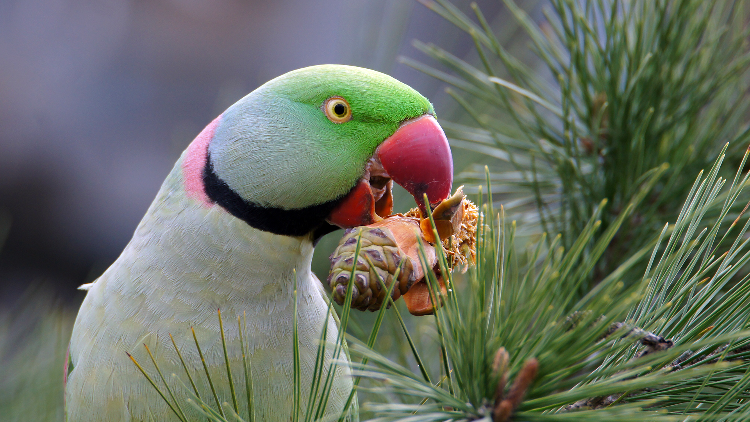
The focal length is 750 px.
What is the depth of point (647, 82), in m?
0.246
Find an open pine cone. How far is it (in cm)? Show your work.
Location: (403, 255)
Opposite edges: (332, 288), (476, 219)
Size in pixels = √((476 - 332)² + (288 - 219)²) = 160 px
True size ≈ 4.1 cm
Depth = focal length · true size / size in pixels = 750 · 4.1 / 160 = 19.2 cm
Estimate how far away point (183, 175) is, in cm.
24.0
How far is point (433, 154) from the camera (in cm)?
21.7
